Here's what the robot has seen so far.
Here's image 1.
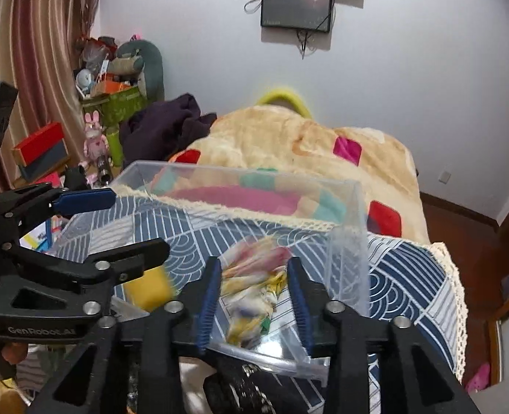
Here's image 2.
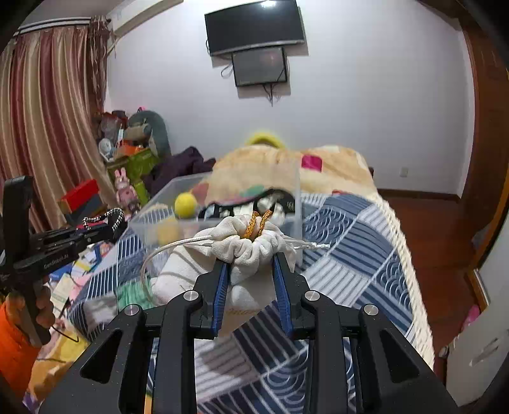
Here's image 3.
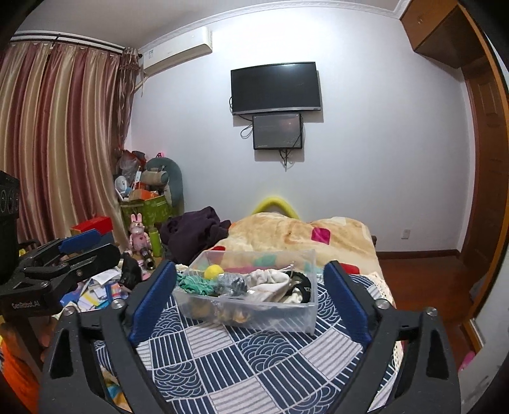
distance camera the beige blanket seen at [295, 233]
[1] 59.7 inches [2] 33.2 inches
[2] 33.2 inches
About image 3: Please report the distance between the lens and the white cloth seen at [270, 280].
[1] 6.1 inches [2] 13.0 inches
[2] 13.0 inches
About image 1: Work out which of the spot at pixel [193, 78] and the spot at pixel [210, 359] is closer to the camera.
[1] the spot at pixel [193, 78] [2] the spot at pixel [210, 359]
[2] the spot at pixel [210, 359]
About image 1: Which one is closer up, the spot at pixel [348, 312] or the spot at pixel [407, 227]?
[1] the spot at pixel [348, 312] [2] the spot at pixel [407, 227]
[1] the spot at pixel [348, 312]
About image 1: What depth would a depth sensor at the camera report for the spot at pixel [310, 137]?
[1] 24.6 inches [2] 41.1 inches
[1] 24.6 inches
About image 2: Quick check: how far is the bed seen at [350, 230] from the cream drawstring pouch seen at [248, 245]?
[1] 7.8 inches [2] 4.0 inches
[1] 7.8 inches
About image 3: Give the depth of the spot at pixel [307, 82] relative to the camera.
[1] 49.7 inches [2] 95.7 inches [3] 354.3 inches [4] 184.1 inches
[1] 49.7 inches
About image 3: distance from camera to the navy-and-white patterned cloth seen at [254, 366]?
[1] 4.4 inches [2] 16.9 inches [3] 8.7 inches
[3] 8.7 inches
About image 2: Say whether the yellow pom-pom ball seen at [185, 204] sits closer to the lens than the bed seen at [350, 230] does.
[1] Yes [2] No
[2] No
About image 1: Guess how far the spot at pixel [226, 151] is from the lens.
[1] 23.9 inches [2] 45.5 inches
[1] 23.9 inches
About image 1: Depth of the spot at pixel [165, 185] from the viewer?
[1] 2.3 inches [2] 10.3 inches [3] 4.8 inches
[2] 10.3 inches
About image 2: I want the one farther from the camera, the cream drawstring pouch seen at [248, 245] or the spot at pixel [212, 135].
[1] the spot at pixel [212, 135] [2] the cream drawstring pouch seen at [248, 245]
[1] the spot at pixel [212, 135]
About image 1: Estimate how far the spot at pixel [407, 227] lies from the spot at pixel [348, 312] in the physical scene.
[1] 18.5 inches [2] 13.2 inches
[1] 18.5 inches
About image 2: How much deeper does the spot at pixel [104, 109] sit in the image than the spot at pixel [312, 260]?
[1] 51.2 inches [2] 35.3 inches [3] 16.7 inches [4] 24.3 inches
[1] 51.2 inches
